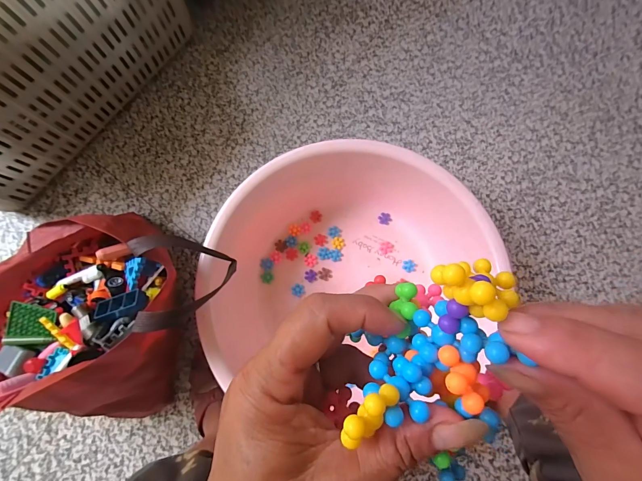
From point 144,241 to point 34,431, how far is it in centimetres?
56.8

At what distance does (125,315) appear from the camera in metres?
0.452

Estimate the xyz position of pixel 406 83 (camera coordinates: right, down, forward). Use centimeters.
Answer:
(20.8, -38.1, 77.0)

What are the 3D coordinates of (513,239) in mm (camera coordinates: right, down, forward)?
(417, -2, 684)

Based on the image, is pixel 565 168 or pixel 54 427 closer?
pixel 54 427

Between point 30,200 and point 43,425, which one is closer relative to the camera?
point 43,425

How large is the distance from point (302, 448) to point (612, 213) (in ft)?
2.908

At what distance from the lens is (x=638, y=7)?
2.725ft

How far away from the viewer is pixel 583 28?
0.812m

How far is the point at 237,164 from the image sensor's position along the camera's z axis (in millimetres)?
731

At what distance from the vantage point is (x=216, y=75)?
783 millimetres

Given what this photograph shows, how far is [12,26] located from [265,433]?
2.305 feet

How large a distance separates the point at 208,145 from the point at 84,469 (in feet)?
2.333

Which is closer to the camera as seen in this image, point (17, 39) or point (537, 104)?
point (17, 39)

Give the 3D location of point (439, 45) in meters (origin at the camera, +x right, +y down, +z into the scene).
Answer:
(0.297, -0.490, 0.795)

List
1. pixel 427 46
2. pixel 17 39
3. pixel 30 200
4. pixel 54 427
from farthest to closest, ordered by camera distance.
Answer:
pixel 427 46
pixel 30 200
pixel 54 427
pixel 17 39

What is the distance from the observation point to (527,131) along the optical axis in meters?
0.745

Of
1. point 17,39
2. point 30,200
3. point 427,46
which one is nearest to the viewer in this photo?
point 17,39

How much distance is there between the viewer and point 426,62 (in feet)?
2.571

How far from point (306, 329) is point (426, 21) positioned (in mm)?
949

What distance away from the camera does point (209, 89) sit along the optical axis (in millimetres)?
777

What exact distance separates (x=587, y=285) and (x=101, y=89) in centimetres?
110.4

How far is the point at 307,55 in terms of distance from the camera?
31.07 inches
